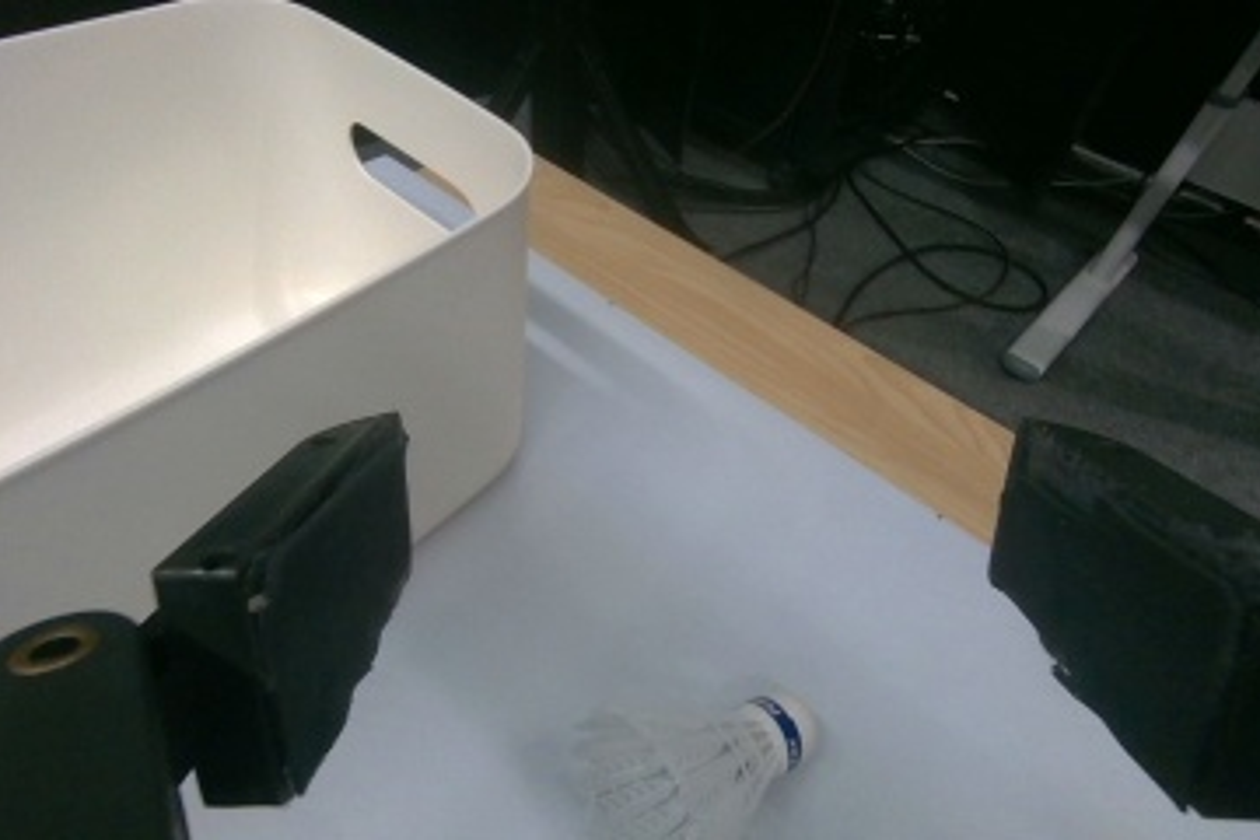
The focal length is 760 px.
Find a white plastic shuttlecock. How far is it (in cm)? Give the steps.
Position in the image: (747, 750)
Endpoints: (585, 782), (797, 763)
Apparent size = √((797 − 585)² + (782 − 763)²) = 213 px
Actual size ≈ 7.2 cm
Distance from the camera = focal length × actual size ÷ apparent size = 760 × 7.2 ÷ 213 = 25.7 cm
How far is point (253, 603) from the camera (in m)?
0.061
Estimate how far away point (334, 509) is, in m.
0.073
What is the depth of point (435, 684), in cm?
27.8
